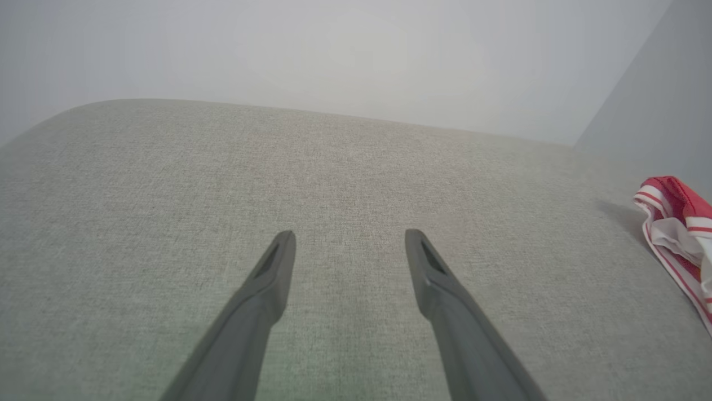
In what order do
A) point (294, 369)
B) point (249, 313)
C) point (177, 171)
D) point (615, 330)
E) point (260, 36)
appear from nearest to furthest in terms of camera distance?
point (249, 313)
point (294, 369)
point (615, 330)
point (177, 171)
point (260, 36)

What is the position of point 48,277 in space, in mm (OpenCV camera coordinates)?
(-184, 47, 153)

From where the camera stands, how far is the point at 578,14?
1.606 ft

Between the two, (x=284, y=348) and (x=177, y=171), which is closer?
(x=284, y=348)

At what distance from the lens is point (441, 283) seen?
0.252ft

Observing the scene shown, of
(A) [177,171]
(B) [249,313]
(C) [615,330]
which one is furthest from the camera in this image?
(A) [177,171]

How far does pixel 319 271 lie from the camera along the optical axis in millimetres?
178

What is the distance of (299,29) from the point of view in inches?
18.46

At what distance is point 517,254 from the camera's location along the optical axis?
0.211 metres

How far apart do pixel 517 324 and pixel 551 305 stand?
3.4 centimetres

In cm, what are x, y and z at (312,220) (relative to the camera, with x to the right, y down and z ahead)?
(-3.3, 1.5, 20.9)

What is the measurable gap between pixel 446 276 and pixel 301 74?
53.1cm

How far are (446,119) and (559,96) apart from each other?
26.0 centimetres

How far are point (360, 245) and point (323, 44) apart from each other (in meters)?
0.437

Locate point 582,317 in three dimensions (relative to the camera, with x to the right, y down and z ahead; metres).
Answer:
(0.152, 0.079, 0.181)

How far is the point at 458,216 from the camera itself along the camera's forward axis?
23.2cm

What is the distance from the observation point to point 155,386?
125 mm

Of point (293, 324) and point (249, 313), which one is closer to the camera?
point (249, 313)

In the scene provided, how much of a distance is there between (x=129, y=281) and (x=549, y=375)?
0.250 metres

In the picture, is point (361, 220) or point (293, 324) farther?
point (361, 220)

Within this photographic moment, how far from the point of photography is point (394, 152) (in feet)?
0.992

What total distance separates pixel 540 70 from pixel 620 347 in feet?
1.891

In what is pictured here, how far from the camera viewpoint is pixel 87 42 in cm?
44.7
